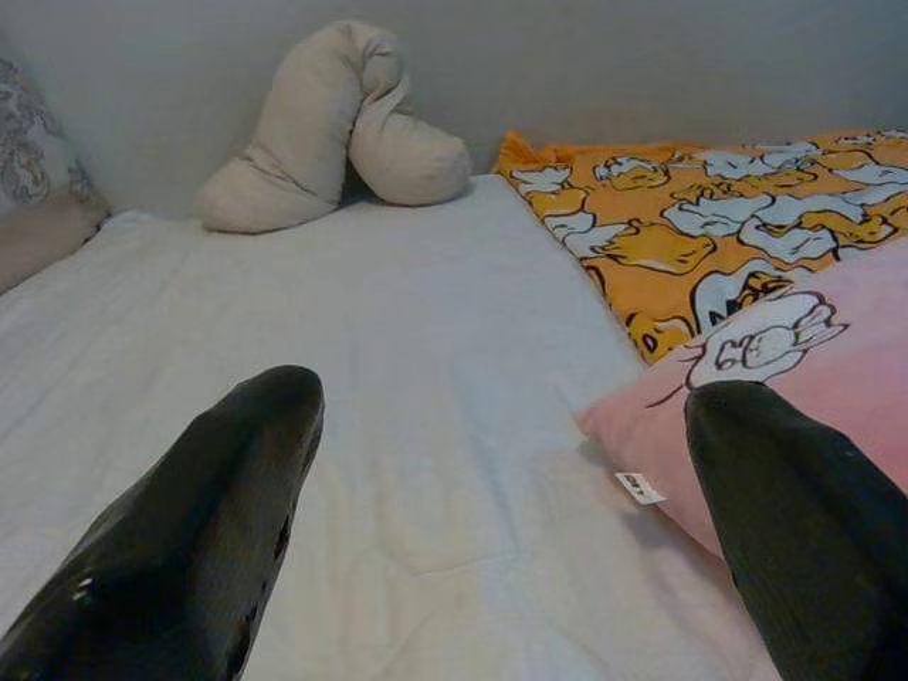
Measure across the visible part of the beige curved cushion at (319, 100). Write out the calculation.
True size ~ 26.5 cm
Endpoints: (309, 37), (337, 205)
Size in pixels = sqrt((337 - 309)**2 + (205 - 37)**2) = 170 px
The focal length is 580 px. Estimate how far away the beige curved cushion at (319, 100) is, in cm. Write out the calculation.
Distance from the camera = focal length * true size / size in pixels = 580 * 26.5 / 170 = 90.4 cm
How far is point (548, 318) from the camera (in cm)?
58.5
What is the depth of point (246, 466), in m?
0.07
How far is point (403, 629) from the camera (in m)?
0.29
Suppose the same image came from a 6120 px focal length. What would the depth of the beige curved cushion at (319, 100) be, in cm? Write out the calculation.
Distance from the camera = focal length * true size / size in pixels = 6120 * 26.5 / 170 = 954.0 cm
